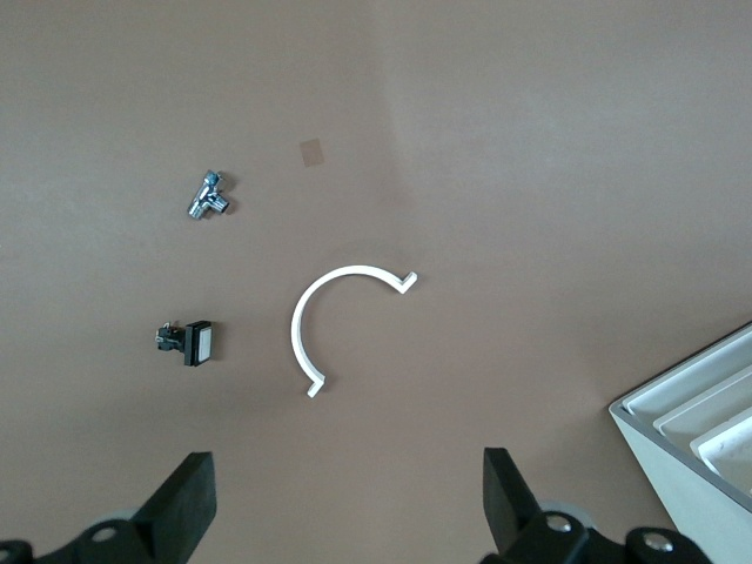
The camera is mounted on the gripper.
**How far from the tips of my gripper is the white curved clip at [367, 270]? Measure in inches.**
15.7 in

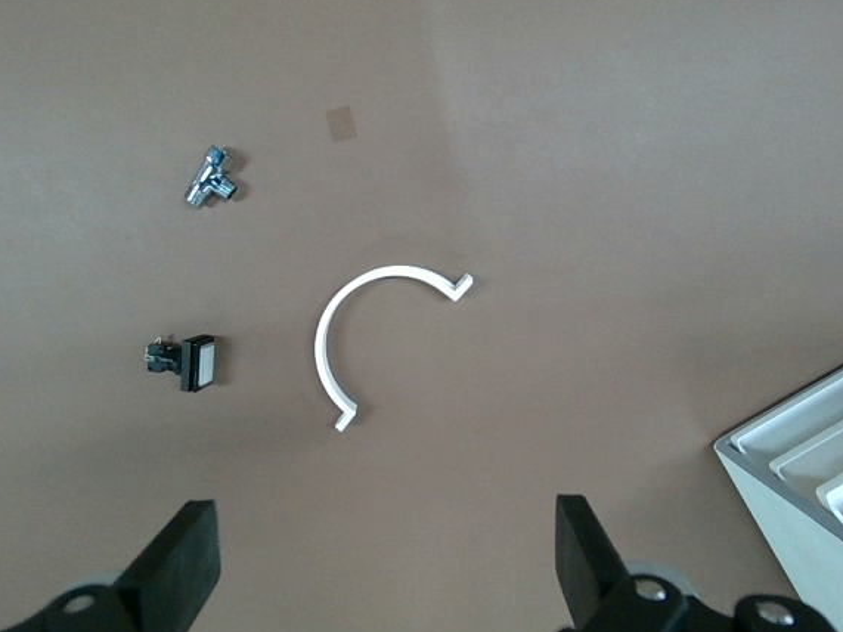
**How far from the tips of my gripper is the white curved clip at [409, 272]? Measure in inches.**
15.7 in

